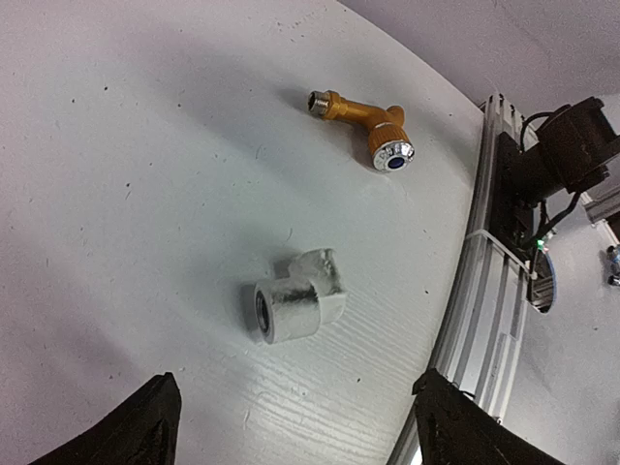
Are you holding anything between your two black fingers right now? No, there is nothing between my fingers.
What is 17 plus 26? 17 plus 26 is 43.
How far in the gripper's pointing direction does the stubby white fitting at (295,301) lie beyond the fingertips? 0.081 m.
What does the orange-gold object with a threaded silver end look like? An angled pipe fitting
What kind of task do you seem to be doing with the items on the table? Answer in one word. Grasping
